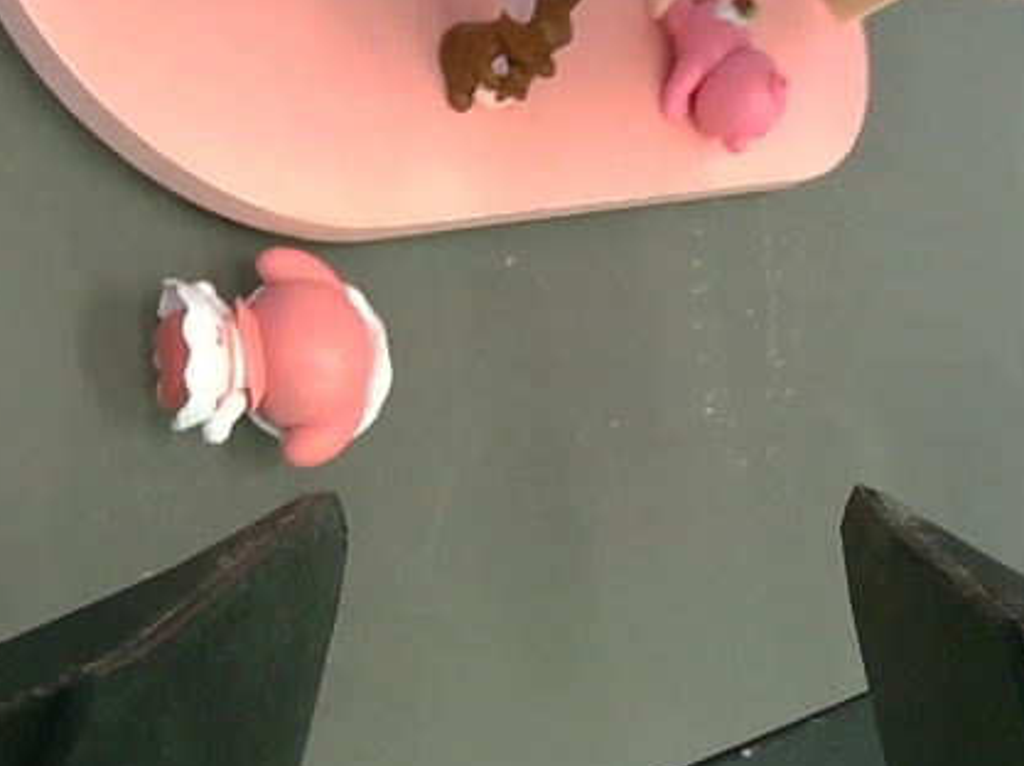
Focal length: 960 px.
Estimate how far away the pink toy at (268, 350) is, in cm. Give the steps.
Real size ≈ 6.3 cm
Endpoints: (161, 322), (389, 382)
Apparent size = √((389 - 161)² + (382 - 322)²) = 236 px
Distance from the camera = focal length · real size / apparent size = 960 · 6.3 / 236 = 25.6 cm
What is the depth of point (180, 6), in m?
0.247
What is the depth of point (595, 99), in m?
0.346
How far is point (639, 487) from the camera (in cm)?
36.8
